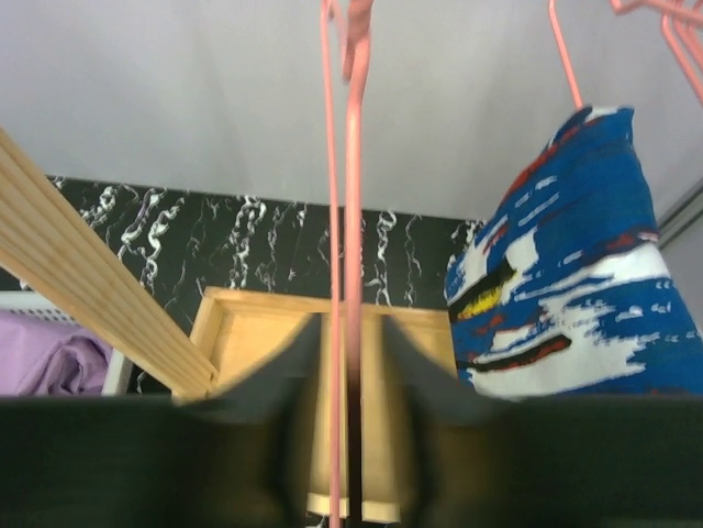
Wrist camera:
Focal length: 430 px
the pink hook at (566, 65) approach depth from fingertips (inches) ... 13.7
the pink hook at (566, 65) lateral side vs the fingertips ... right
